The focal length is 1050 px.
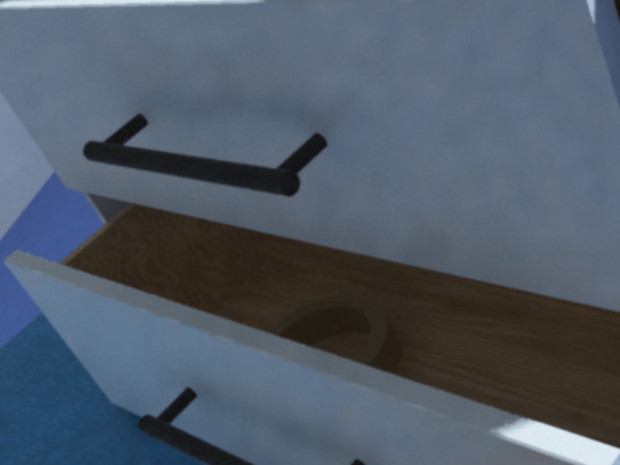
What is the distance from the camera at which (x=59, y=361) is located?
2.861 feet

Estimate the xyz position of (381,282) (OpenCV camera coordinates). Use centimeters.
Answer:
(5.0, 3.5, 73.0)

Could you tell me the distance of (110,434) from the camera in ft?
2.49

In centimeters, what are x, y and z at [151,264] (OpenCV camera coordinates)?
(-11.5, 2.3, 77.0)

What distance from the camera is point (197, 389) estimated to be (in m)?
0.61

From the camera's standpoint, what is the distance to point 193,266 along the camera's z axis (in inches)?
31.27

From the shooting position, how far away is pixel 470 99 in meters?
0.38

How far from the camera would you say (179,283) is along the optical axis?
2.587 ft

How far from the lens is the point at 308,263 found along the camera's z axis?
0.79 metres

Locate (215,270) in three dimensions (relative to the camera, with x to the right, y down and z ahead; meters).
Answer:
(-0.072, 0.029, 0.808)

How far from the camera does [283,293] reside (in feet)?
2.59

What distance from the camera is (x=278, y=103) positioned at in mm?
468
